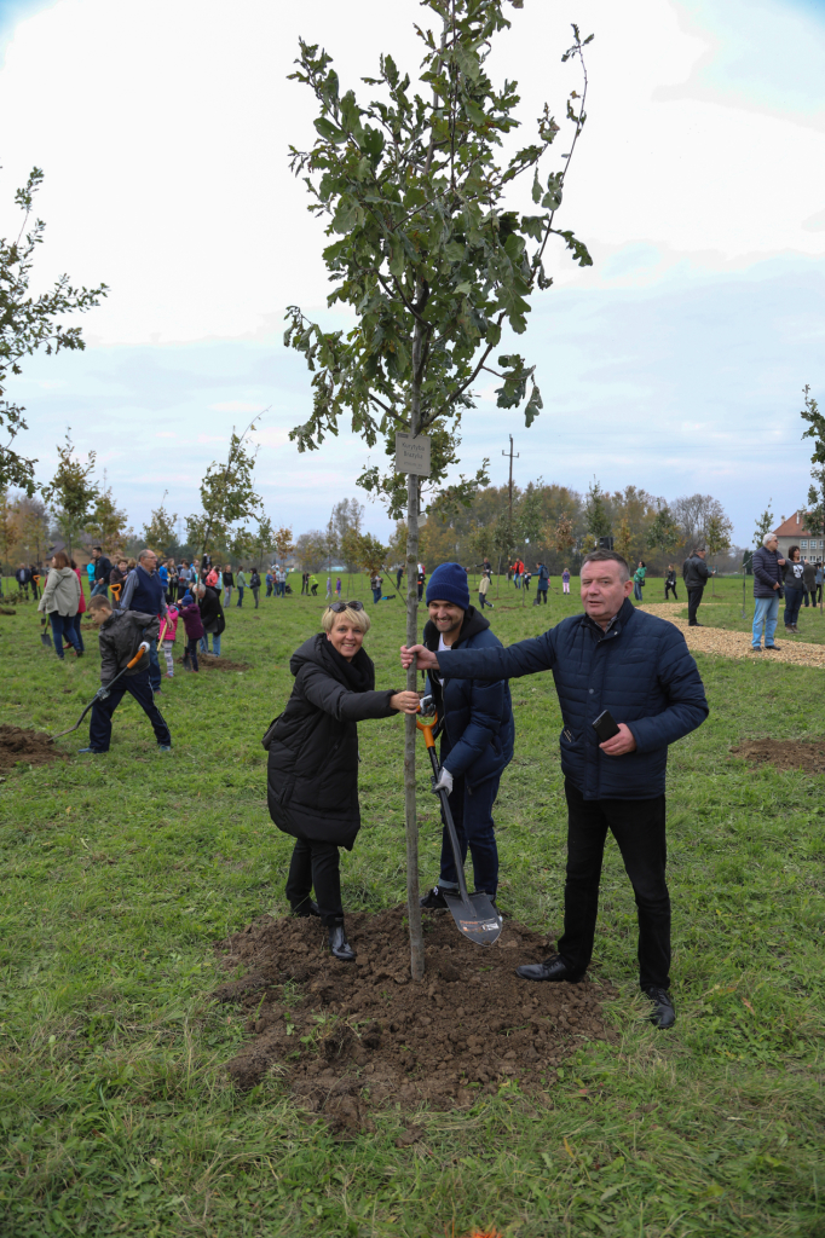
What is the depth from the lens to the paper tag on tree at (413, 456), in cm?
328.1
